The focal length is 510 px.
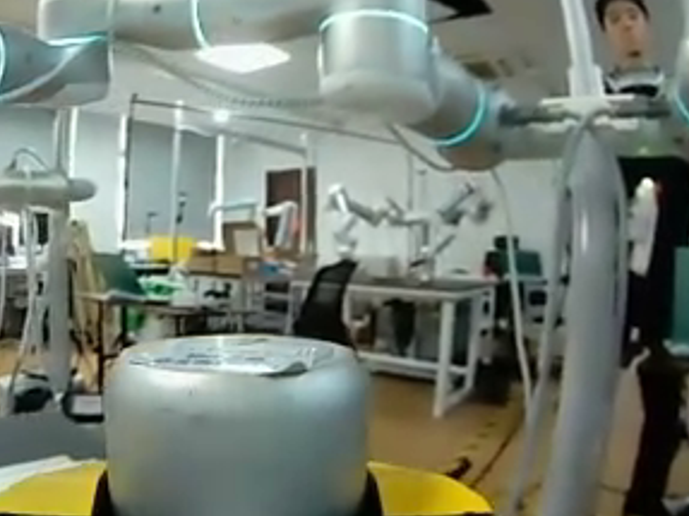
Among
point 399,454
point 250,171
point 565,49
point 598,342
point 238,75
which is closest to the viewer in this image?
point 598,342

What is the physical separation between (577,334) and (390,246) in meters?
3.389

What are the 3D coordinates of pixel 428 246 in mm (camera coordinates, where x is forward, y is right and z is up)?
(3628, 607, 84)

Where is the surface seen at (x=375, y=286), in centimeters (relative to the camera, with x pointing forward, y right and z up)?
(311.7, 19.4, -17.6)

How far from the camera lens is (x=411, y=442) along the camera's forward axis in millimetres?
2457

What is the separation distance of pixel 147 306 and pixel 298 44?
2719 millimetres

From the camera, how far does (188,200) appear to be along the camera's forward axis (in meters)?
4.865

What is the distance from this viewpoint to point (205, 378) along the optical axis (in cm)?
7.2

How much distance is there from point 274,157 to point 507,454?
12.332 ft

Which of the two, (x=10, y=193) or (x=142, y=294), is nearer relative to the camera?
(x=10, y=193)

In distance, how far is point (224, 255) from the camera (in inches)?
164.22

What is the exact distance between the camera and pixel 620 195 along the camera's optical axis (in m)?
0.803

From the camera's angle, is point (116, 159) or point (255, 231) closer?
point (255, 231)

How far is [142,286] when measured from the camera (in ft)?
7.313

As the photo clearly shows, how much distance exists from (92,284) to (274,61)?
107.92 inches

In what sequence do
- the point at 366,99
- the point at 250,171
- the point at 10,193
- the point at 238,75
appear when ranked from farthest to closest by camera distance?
1. the point at 250,171
2. the point at 238,75
3. the point at 10,193
4. the point at 366,99

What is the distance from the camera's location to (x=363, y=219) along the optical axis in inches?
151.75

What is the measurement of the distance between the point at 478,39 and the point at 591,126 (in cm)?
336.4

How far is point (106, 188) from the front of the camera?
458.1 cm

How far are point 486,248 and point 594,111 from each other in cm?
398.7

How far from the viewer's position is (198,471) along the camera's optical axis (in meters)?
0.069

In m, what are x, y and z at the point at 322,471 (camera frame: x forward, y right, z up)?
(0.076, -0.002, -0.034)

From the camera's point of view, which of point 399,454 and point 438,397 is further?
point 438,397
